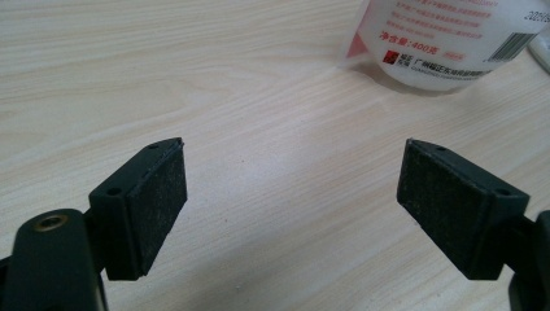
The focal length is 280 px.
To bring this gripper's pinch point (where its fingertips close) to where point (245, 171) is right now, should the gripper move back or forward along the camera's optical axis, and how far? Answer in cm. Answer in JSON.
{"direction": "forward", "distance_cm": 4.4}

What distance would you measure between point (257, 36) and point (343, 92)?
8.1 cm

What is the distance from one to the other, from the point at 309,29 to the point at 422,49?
0.10 meters

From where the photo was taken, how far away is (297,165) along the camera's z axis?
16.3 centimetres

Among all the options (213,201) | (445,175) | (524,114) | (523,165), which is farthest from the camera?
(524,114)

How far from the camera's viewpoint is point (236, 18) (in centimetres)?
22.9

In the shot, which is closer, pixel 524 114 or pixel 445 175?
pixel 445 175

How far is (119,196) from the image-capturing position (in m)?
0.07

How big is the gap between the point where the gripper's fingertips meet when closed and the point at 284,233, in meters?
0.05

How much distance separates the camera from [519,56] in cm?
26.4

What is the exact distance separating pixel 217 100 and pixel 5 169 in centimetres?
11.2

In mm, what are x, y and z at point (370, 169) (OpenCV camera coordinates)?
(57, 8, 169)

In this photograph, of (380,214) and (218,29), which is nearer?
(380,214)

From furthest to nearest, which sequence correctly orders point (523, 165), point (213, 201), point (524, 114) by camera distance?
point (524, 114) > point (523, 165) > point (213, 201)

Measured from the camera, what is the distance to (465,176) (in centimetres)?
7.6

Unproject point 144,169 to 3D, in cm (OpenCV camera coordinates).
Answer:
(-3.6, 0.4, 7.8)

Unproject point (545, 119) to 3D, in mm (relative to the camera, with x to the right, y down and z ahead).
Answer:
(211, -28, 219)

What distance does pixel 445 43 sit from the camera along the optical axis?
17.2 centimetres

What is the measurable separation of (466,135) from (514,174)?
0.04m

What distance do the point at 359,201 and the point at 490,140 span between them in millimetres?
119

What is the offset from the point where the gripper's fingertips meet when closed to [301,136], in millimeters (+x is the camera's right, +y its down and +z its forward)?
(7, -14, 63)

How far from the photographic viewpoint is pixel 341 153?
17.2cm

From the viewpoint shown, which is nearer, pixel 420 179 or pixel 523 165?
pixel 420 179

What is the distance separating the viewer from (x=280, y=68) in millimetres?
205

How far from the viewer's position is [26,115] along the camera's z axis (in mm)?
154

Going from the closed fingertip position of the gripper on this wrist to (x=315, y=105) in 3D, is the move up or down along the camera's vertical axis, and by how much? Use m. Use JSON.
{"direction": "up", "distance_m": 0.036}

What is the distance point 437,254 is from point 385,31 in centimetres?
13.5
